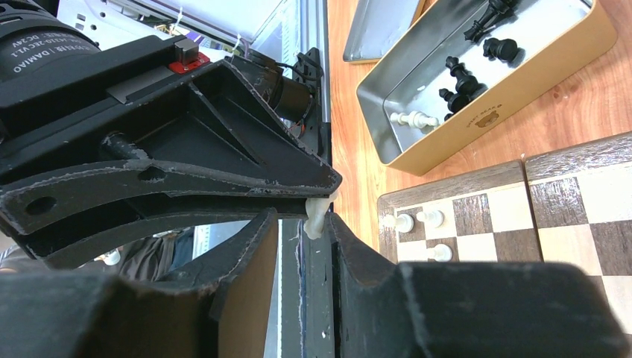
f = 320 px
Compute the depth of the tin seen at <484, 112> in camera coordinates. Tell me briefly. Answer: Looks like 25.8 cm.
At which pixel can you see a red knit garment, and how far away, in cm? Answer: This image doesn't seem to have a red knit garment in it.
